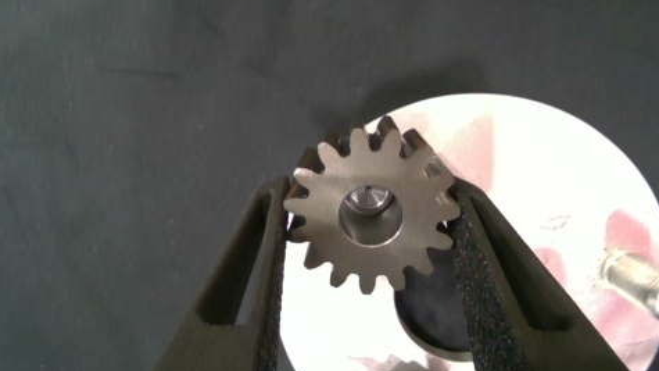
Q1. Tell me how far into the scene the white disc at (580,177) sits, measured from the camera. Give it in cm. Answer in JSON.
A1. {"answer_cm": 15.0}

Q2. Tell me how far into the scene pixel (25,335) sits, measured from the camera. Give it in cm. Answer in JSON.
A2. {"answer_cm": 18.0}

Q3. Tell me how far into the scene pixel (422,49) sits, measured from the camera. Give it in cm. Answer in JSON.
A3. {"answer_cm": 15.5}

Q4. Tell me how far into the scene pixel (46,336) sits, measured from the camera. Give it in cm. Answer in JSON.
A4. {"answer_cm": 17.9}

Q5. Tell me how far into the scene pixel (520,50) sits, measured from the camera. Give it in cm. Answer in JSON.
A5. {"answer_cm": 15.3}

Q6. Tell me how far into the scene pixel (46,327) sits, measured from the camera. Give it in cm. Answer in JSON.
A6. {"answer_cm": 17.8}

